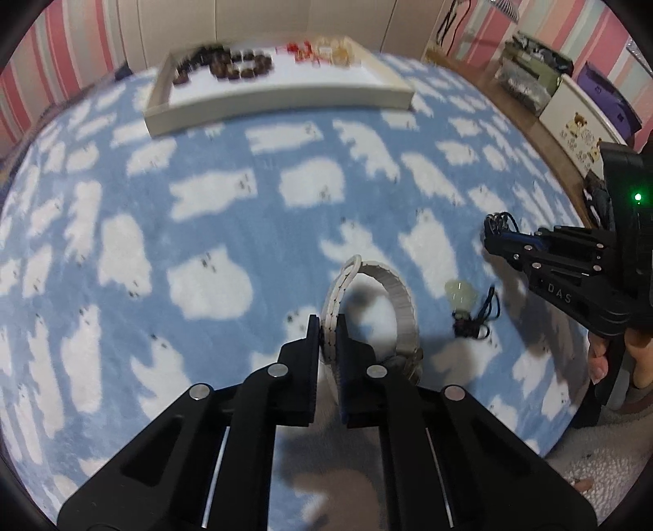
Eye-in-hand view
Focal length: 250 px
What depth does the camera see the spot at pixel column 267, row 386 at? Give it in centimeters. Answer in JSON.
Answer: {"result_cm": 6.6}
Looking at this photo, what's the depth of the spot at pixel column 362, row 206? Give it in centimeters. Answer in JSON.
Answer: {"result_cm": 20.3}
Verify: the spot at pixel column 502, row 116 has smaller depth from the camera than the spot at pixel column 148, row 257. Answer in JSON.
Answer: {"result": false}
Let me know the depth of the spot at pixel column 443, row 137. Give it in centimeters. Answer in JSON.
Answer: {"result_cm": 28.4}
Which one's nearer, the spot at pixel column 289, row 329 or the spot at pixel column 257, row 190? Answer in JSON.
Answer: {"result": "spot at pixel column 289, row 329"}
How far from the spot at pixel column 257, row 190 is the spot at pixel column 443, row 137? Give it in centimeters. Answer in JSON.
Answer: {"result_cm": 25.6}
Measure how far the spot at pixel column 502, row 116 and the spot at pixel column 362, row 206 are from each other. Give it in centimeters. Answer in JSON.
Answer: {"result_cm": 51.0}
